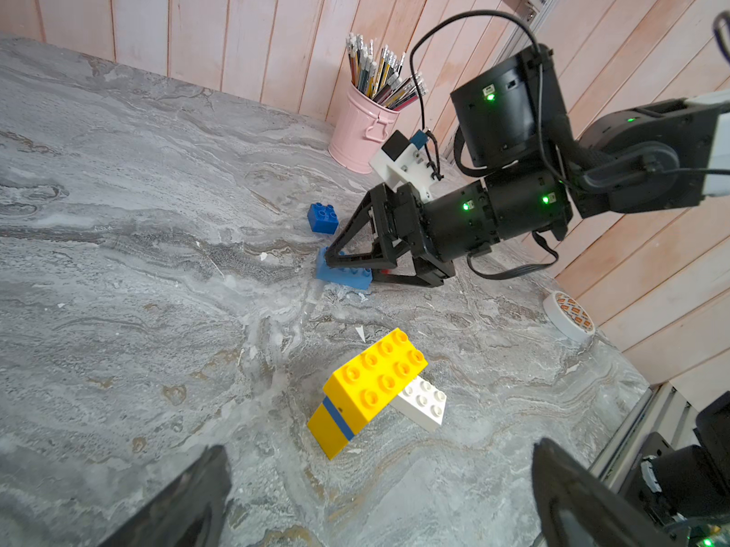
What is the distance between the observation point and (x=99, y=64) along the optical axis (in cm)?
44.2

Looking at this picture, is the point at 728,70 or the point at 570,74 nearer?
the point at 728,70

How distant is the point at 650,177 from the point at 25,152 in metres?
0.51

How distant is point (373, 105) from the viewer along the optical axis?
1.576ft

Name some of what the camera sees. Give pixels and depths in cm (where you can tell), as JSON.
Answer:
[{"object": "loose light-blue oblong brick", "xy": [342, 274]}, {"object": "marble", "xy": [266, 383], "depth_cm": 24.9}, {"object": "white oblong brick", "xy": [424, 402], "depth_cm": 27.0}, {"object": "tape roll", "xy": [566, 314], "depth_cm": 49.5}]

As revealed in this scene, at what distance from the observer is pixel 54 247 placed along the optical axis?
253 millimetres

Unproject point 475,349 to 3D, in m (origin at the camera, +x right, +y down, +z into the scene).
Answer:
(0.139, 0.090, 0.376)

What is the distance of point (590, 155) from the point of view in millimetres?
207

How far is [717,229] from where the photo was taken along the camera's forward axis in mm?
479

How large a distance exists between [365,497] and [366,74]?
503 mm

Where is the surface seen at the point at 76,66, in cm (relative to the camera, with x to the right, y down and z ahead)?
(-36.8, -24.9, 41.9)

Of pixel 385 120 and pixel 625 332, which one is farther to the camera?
pixel 625 332

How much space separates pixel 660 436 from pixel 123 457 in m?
0.61

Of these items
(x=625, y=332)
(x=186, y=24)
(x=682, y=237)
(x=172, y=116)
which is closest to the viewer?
(x=172, y=116)

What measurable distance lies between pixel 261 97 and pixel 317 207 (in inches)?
12.70

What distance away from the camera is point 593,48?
0.61m

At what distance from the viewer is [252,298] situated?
11.59 inches

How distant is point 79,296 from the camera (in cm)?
23.6
